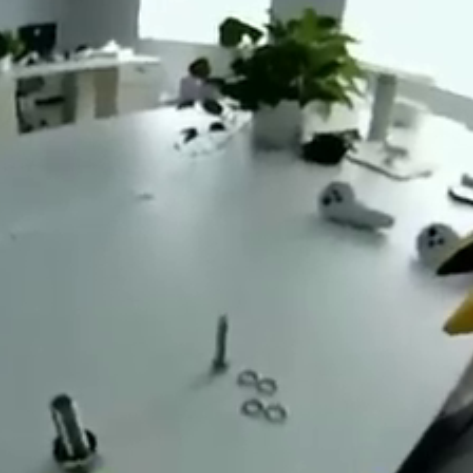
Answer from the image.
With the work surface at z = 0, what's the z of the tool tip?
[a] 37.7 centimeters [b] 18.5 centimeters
b

